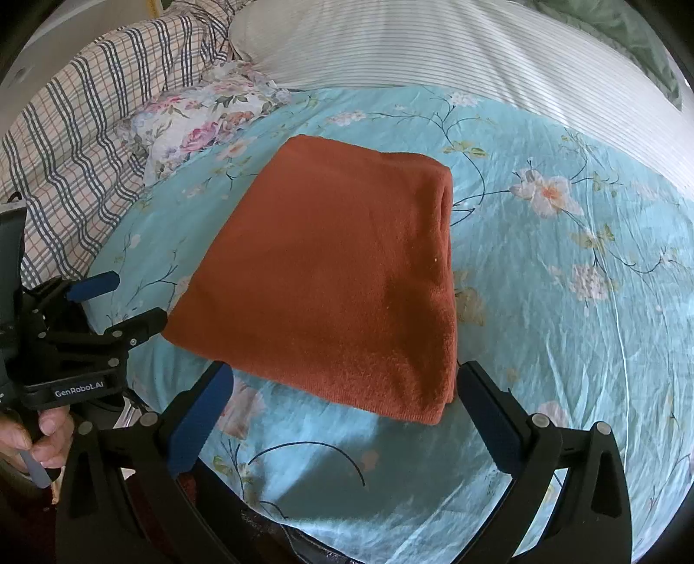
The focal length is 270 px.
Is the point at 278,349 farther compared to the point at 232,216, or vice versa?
the point at 232,216

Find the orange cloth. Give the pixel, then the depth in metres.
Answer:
[342, 278], 0.200 metres

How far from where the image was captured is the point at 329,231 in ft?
0.749

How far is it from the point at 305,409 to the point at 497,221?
265 millimetres

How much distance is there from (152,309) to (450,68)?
0.641 metres

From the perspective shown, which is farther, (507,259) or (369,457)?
(507,259)

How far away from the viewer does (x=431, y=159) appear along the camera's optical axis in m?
0.276

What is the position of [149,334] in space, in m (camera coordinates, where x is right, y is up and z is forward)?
(-0.134, -0.033, 0.151)

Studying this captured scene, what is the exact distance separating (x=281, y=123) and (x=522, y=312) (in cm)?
56.6

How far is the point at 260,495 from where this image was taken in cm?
15.2

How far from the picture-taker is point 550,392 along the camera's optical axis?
0.128 m

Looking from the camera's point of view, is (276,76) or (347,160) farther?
(276,76)

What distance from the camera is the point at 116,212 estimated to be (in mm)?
429

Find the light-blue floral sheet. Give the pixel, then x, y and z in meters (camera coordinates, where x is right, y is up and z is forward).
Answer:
(563, 303), at (0.185, -0.014, 0.166)

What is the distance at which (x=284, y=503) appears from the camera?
0.144m

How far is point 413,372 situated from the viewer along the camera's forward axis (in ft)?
0.476

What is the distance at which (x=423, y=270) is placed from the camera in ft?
0.625

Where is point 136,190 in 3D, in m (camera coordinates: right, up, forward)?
(-0.495, 0.235, 0.478)
